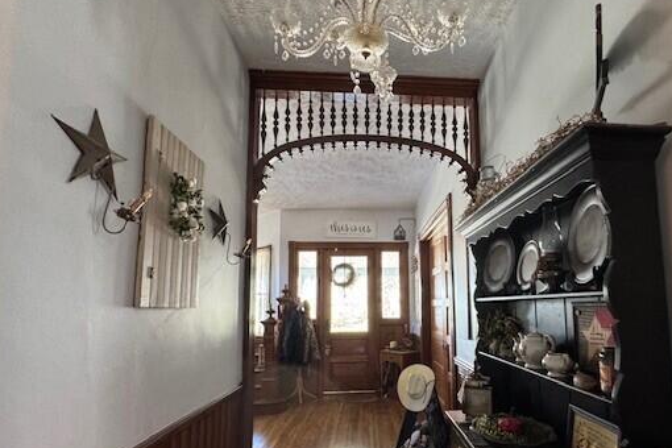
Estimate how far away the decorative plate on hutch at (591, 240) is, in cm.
127.7
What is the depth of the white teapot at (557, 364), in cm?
133.9
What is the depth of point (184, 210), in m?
1.54
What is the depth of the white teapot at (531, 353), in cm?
152.5
